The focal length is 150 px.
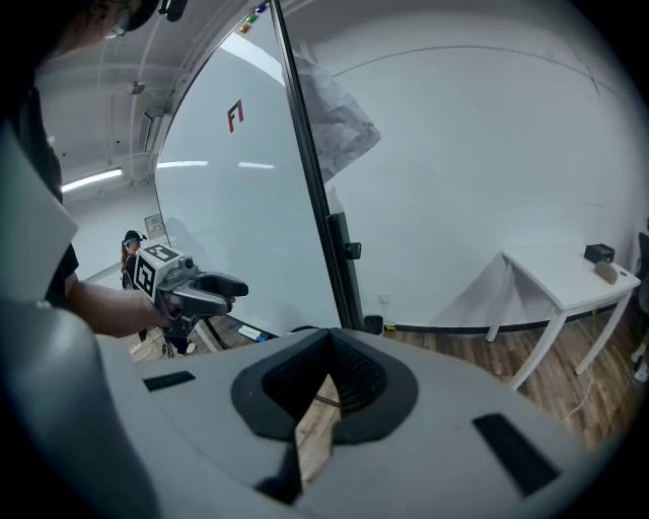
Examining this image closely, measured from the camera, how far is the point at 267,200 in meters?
0.25

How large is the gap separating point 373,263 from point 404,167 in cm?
70.3

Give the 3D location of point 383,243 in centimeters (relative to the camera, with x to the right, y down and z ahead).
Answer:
(40.6, -8.8, 106.4)

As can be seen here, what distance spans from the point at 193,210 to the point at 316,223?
19.48 inches

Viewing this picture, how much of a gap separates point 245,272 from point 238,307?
0.21 metres

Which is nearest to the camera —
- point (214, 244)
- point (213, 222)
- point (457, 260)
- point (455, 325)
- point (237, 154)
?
point (237, 154)

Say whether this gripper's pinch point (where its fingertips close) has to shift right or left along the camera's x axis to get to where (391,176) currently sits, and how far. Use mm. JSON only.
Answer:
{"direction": "right", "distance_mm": 423}

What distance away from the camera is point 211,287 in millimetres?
245

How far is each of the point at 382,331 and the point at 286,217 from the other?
4.275ft

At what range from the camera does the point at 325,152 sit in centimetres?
20.9

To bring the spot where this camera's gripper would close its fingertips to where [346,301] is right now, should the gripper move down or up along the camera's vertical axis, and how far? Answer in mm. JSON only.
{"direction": "down", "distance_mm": 23}

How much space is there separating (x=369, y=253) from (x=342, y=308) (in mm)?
926

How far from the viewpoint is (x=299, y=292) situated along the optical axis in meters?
0.30

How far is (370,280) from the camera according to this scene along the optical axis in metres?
1.21

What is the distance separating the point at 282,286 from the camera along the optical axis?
1.055 feet

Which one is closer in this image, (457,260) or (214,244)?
(214,244)

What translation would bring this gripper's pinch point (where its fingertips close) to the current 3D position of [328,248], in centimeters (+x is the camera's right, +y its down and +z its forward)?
(0.8, -6.4, 12.4)

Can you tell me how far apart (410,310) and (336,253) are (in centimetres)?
125.2

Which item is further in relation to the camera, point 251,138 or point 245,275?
point 245,275

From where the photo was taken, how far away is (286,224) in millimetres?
255

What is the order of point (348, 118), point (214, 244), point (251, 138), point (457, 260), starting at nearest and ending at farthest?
point (348, 118)
point (251, 138)
point (214, 244)
point (457, 260)

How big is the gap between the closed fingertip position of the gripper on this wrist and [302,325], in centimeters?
26.8

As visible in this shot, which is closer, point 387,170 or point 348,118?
point 348,118

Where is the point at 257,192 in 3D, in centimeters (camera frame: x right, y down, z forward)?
(-13.1, -11.9, 25.8)

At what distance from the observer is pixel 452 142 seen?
64.1 cm

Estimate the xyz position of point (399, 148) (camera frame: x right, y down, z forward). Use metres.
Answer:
(0.452, -0.680, 0.799)

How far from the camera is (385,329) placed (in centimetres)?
130.8
